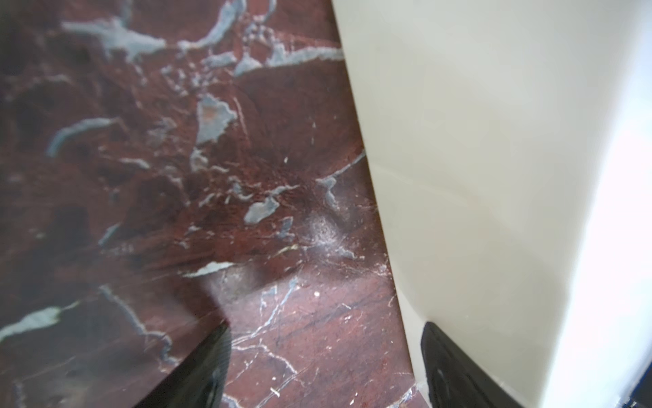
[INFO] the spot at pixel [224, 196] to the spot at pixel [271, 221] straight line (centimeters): 2
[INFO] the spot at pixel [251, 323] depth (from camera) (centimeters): 10
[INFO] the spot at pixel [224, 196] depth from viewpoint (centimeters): 8
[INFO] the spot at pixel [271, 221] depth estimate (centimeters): 9
